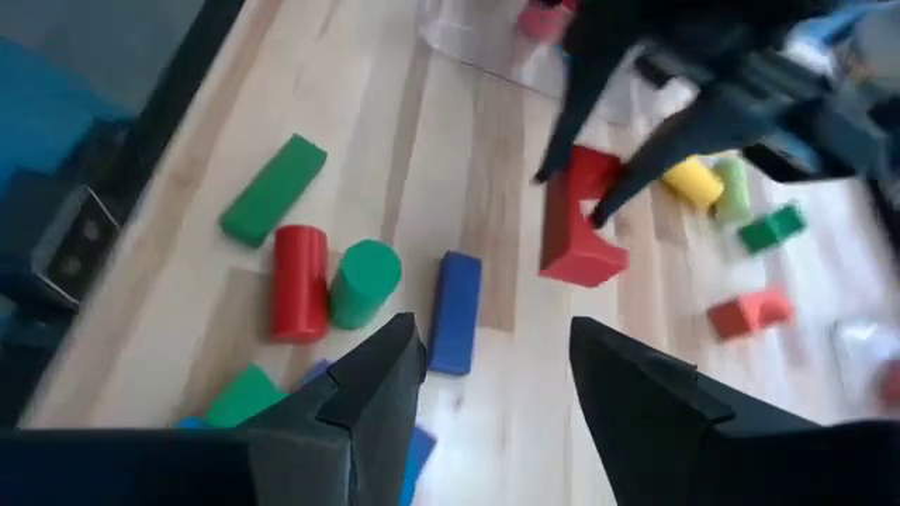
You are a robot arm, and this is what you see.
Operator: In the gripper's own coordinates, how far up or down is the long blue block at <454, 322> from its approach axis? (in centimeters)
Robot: down 8.0 centimeters
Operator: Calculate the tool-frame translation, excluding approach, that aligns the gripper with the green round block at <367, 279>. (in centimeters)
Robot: left 5.4 centimeters, then down 3.2 centimeters
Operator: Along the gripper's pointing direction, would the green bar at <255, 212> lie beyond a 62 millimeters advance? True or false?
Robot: true
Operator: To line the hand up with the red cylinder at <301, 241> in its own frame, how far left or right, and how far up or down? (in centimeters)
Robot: left 9.5 centimeters, then down 2.4 centimeters
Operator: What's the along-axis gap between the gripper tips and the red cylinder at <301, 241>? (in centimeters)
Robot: 13.6 centimeters
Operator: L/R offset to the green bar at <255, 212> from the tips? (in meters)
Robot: left 0.125 meters
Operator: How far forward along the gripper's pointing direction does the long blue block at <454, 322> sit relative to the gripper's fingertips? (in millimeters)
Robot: 148 millimeters
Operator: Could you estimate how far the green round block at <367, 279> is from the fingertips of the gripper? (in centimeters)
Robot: 12.0 centimeters
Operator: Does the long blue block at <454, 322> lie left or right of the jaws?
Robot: left
